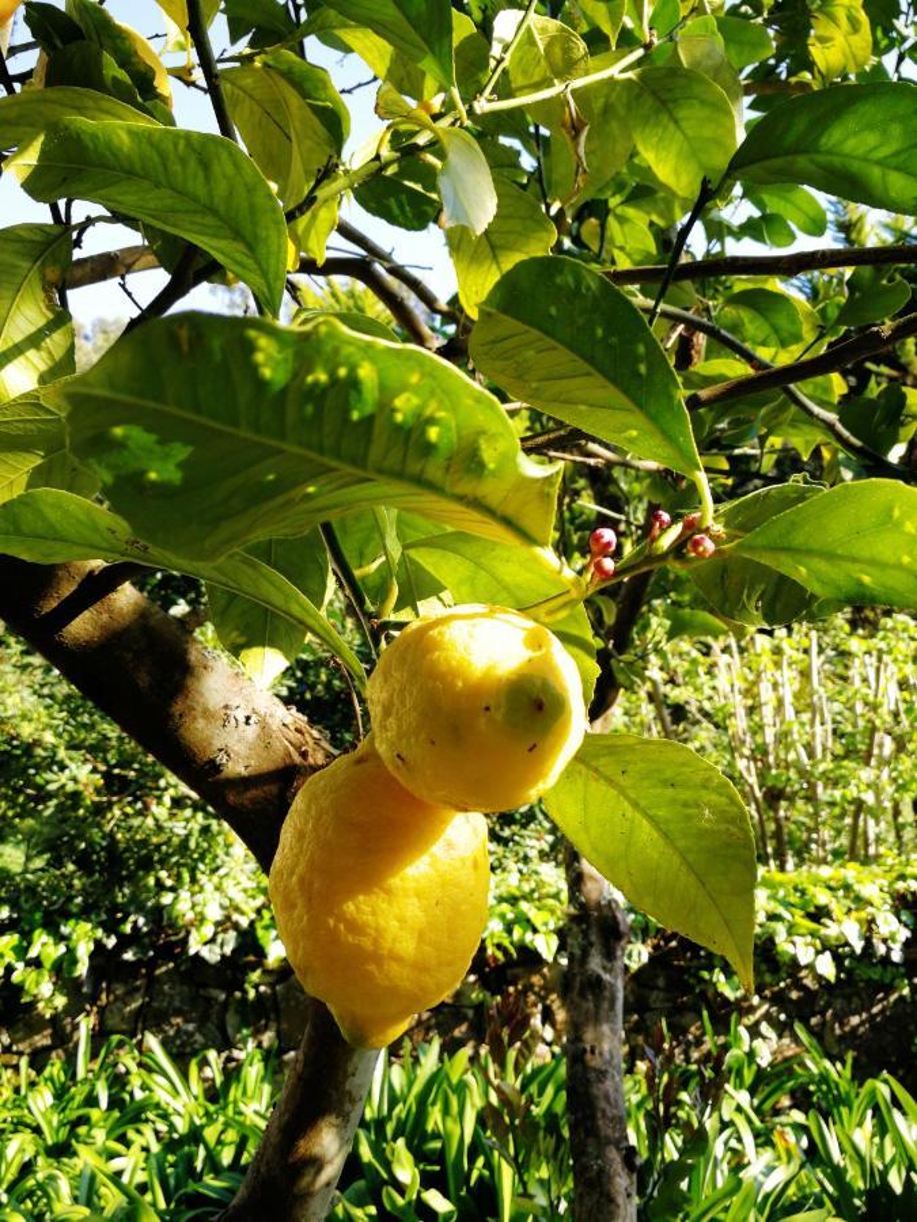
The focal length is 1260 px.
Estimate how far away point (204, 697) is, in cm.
54.7
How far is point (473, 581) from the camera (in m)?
0.43
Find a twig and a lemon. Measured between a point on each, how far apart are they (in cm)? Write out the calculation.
Twig: at (564, 84), depth ≈ 52.8 cm
Lemon: at (376, 895), depth ≈ 38.9 cm
Difference across the image ≈ 31.7 cm
Depth difference = 52.8 − 38.9 = 13.9 cm
Total distance = √(difference across the image² + depth difference²) = √(31.7² + 13.9²) = 34.6 cm
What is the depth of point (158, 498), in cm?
30.1
